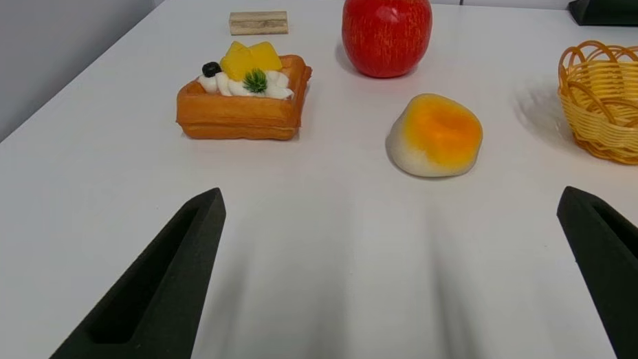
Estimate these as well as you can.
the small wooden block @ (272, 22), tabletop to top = 1.6cm.
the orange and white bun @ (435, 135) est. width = 5.7cm.
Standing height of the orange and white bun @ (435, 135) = 3.7cm.
